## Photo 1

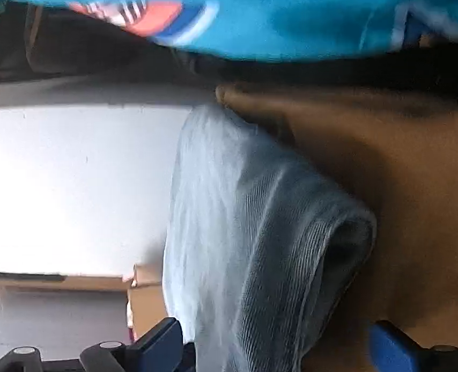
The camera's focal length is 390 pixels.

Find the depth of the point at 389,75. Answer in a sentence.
It's about 19.4 cm away.
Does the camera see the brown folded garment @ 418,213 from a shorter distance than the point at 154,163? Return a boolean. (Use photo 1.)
True
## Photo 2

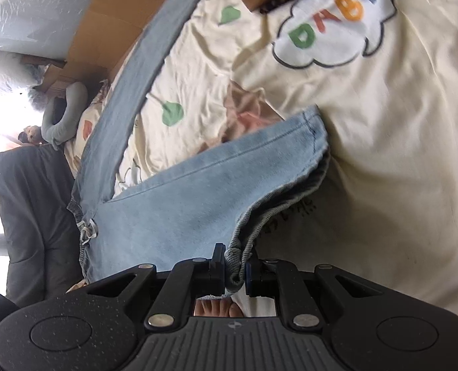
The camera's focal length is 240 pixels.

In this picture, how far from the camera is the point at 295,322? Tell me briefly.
5.3 cm, roughly.
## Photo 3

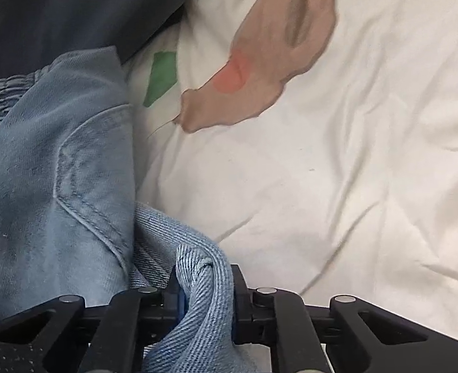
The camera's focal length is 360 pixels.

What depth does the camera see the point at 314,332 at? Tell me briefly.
Close to 7.4 cm.
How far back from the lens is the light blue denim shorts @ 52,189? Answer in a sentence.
The depth is 15.1 cm.
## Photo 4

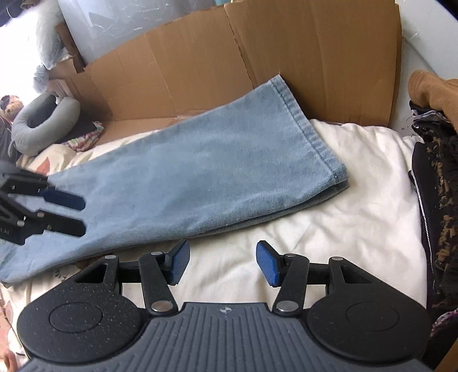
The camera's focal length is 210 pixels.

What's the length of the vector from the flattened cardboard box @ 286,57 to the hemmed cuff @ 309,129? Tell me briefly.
About 11.2 cm apart.
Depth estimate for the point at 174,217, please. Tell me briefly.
Around 25.3 cm.
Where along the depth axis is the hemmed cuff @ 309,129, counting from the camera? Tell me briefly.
About 25.4 cm from the camera.
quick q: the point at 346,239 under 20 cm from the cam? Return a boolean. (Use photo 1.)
True
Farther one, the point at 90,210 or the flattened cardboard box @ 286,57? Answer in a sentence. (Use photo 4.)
That's the point at 90,210.
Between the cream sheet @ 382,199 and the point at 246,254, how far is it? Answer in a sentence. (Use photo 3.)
I'd say 8.1 cm.
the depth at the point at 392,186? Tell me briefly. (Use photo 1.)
Estimated at 13.4 cm.
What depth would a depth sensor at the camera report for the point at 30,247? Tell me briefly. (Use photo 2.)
About 72.5 cm from the camera.
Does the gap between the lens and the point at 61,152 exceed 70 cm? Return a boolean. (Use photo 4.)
False
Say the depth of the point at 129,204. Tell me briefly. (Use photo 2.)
Somewhere near 50.7 cm.
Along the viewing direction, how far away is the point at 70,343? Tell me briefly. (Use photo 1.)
Approximately 81.2 cm.
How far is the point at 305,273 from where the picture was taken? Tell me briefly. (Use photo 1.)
Around 13.6 cm.
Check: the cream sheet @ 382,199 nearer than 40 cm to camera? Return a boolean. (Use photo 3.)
True
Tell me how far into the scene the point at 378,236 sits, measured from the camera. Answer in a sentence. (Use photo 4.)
It's 16.8 cm away.
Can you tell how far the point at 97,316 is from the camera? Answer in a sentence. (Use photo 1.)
The camera is 89.2 cm from the point at 97,316.
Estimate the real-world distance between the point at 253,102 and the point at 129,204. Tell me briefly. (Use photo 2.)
About 36.4 cm apart.
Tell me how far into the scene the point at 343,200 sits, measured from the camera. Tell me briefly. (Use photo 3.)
Close to 19.5 cm.
